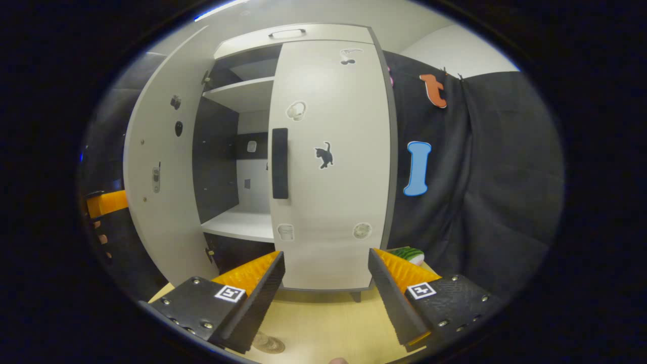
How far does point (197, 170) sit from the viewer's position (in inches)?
14.10

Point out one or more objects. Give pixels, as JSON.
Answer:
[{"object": "pale wooden tabletop", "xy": [323, 323]}]

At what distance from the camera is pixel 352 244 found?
34.3cm

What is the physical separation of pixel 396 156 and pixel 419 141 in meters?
0.516

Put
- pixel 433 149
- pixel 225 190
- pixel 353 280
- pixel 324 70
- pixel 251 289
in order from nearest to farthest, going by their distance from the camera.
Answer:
pixel 251 289
pixel 324 70
pixel 353 280
pixel 225 190
pixel 433 149

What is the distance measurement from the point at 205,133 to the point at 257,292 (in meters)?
0.514

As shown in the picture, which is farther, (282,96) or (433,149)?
(433,149)

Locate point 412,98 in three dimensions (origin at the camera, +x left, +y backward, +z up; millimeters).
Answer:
(-449, -614, 506)

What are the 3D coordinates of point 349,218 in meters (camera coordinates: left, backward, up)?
(-0.053, -0.330, -0.077)

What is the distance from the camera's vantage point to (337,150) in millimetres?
304

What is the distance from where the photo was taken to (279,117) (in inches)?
11.43

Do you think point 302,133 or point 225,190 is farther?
point 225,190

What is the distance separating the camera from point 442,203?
0.735m

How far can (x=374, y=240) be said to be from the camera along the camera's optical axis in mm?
341

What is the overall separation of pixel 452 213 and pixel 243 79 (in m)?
1.379

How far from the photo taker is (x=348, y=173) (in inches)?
12.29

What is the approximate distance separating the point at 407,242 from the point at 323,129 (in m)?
0.864

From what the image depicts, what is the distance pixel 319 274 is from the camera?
365 millimetres
